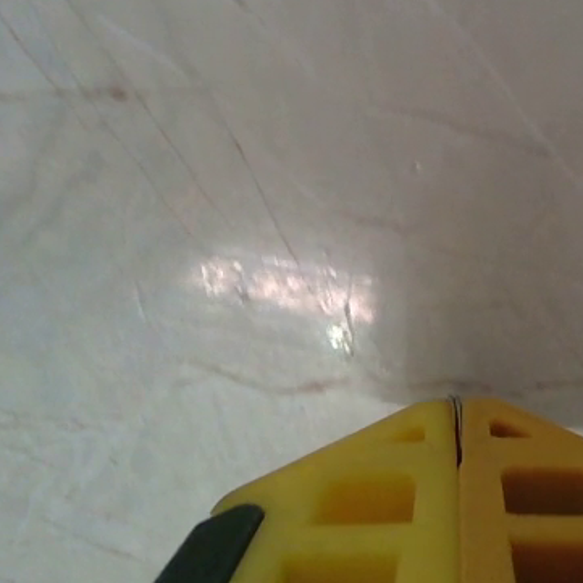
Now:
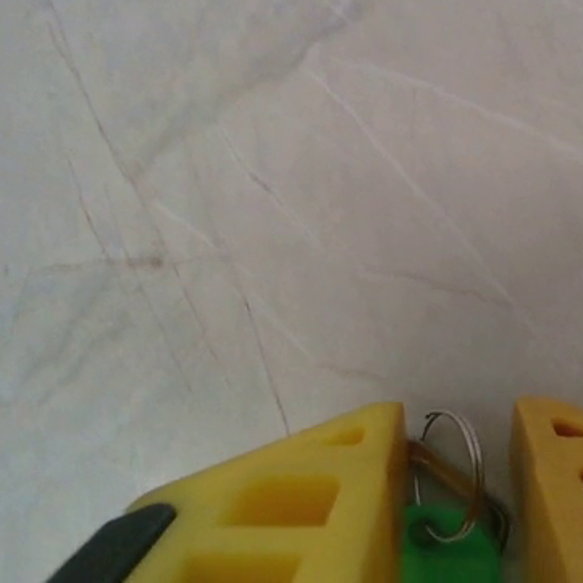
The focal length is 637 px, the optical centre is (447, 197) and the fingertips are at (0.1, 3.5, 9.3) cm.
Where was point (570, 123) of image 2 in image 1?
out of view
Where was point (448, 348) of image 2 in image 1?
[475, 197]
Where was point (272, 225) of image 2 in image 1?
[253, 50]
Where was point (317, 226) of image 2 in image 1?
[311, 54]
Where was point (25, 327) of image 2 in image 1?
out of view
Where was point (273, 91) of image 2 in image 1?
out of view
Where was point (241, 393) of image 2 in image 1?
[246, 238]
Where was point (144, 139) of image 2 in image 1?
out of view
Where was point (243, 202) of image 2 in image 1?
[211, 20]
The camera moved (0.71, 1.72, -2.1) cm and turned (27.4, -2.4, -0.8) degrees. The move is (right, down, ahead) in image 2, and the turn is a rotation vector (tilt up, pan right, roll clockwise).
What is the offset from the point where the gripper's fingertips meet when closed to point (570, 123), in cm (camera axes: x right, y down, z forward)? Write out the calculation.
In image 1: out of view, so can't triangulate
Estimated depth ≈ 10.1 cm
Right of the camera = (x − centre x) × depth ÷ focal length = (570 − 447) × 10.1 ÷ 637 = 2.0 cm
Down from the camera = (y − centre y) × depth ÷ focal length = (123 − 197) × 10.1 ÷ 637 = -1.2 cm
Offset = (right, down, depth) − fingertips = (2.0, -1.2, 10.1) − (0.1, 3.5, 9.3) = (1.9, -4.7, 0.8) cm
Would closing now pinch that exact spot? no
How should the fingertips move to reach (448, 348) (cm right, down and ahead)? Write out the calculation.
In image 1: (475, 197)
Lens distortion: small
Corrected for the turn = (475, 197) rotated by (-27.4, 2.4, 0.8) degrees = (505, 528)
Shift in y = 528 − 348 = 180 px
Pixels from centre = 528 − 197 = 331 px
Depth = (focal length × move down − pixels from centre × move ahead) ÷ shift = (637 × 1.72 − 331 × (-2.1)) ÷ 180 = (1095.64 − (-695.1)) ÷ 180 = 1790.74 ÷ 180 = 9.9 cm
Right of the camera = (x − centre x) × depth ÷ focal length = (448 − 447) × 9.9 ÷ 637 = 0.0 cm
Down from the camera = (y − centre y) × depth ÷ focal length = (348 − 197) × 9.9 ÷ 637 = 2.3 cm
Offset = (right, down, depth) − fingertips = (0.0, 2.3, 9.9) − (0.1, 3.5, 9.3) = (-0.1, -1.2, 0.6) cm
Would closing now pinch that exact spot? maybe
